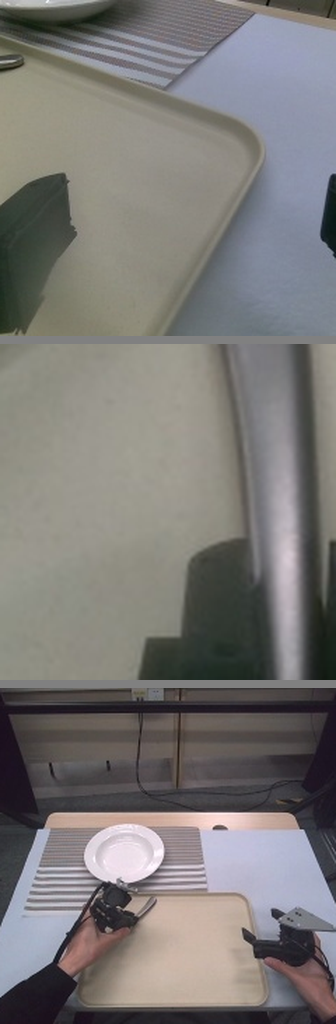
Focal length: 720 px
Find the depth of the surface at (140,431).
It's roughly 12.8 centimeters from the lens.
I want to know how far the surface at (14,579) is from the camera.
Close to 12.1 centimeters.
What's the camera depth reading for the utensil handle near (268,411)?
It's roughly 10.9 centimeters from the lens.
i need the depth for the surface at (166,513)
About 12.4 centimeters.
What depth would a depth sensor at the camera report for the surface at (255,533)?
I'd say 9.9 centimeters.
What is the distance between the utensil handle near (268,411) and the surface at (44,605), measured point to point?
They're about 4.8 centimeters apart.
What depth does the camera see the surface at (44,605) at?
It's roughly 12.0 centimeters from the lens.
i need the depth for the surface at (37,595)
Roughly 12.0 centimeters from the viewpoint.
